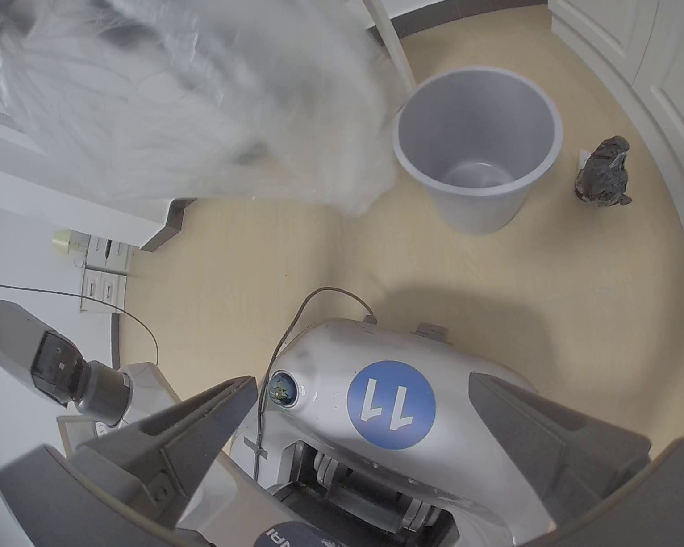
the spot at pixel 181,232 depth value: 1.180 m
est. distance the spot at pixel 338,246 to the spot at pixel 355,302: 0.153 m
depth separation the spot at pixel 355,302 to the spot at pixel 310,269: 0.084 m
